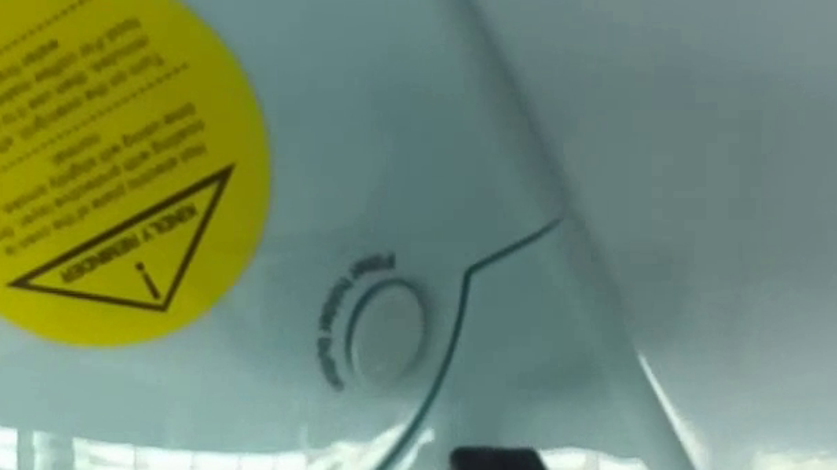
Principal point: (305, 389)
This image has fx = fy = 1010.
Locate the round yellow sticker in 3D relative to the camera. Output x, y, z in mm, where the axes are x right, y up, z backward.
[-39, 44, -180]
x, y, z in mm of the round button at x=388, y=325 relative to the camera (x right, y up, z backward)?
[15, 11, -185]
